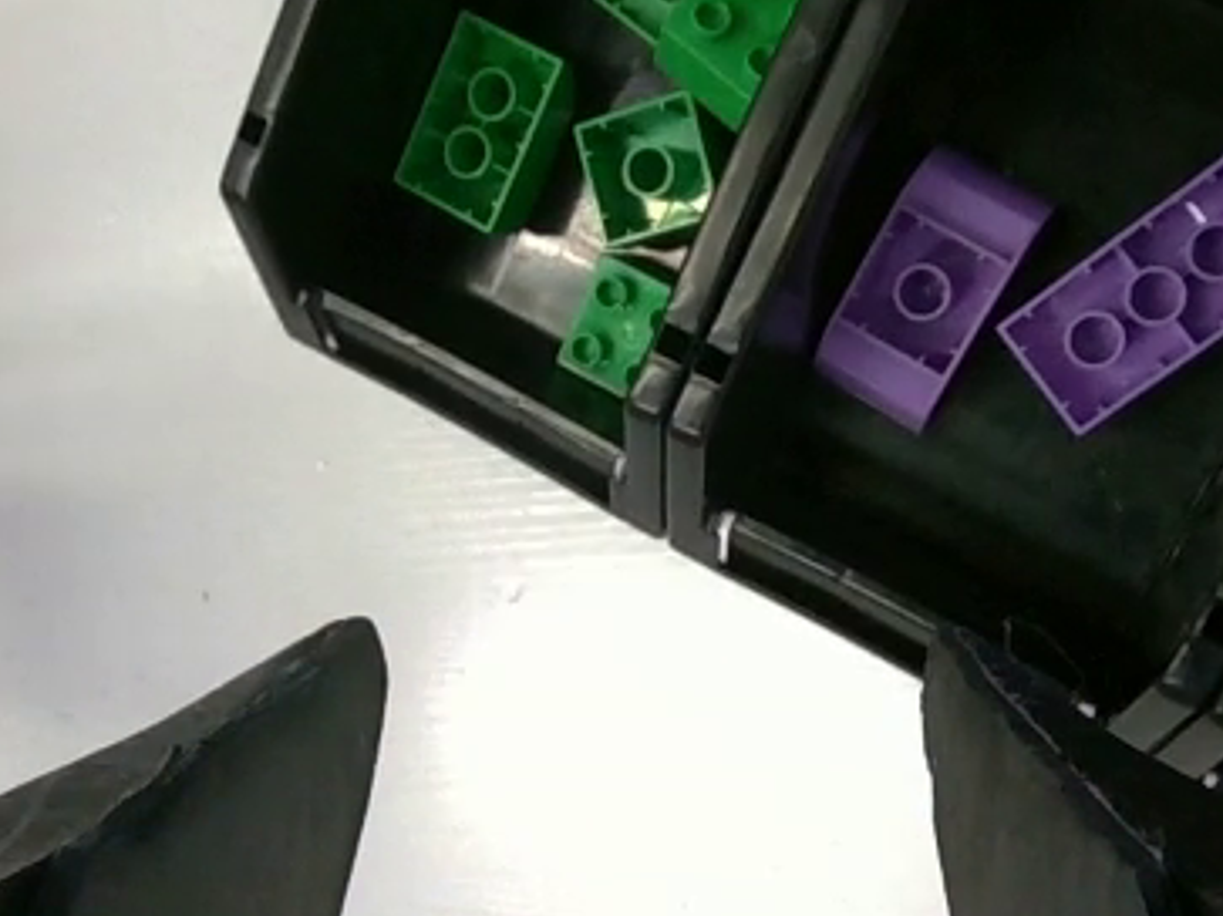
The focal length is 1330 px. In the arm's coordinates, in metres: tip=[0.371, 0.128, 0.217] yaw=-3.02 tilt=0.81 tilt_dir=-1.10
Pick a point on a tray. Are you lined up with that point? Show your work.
Tray: pixel (870, 597)
Where the gripper would land if lowered straight down: (946, 479)
Error right in the picture: about -0.010 m
Error up in the picture: about -0.024 m
Picture right, in the arm's axes = (cos(yaw), sin(yaw)) = (cos(-3.02), sin(-3.02)) = (-0.993, -0.121)
Picture up, in the arm's axes = (-sin(yaw), cos(yaw)) = (0.121, -0.993)
Move = error right * picture right + error up * picture up = -0.010 * (-0.993, -0.121) + (-0.024) * (0.121, -0.993) = (0.007, 0.025) m
Goal = tip + move = (0.371, 0.128) + (0.007, 0.025) = (0.378, 0.153) m
Distance to move = sqrt(0.007^2 + 0.025^2) = 0.026 m
Lined up (within 0.02 m)? 0.026 >= 0.02, so no
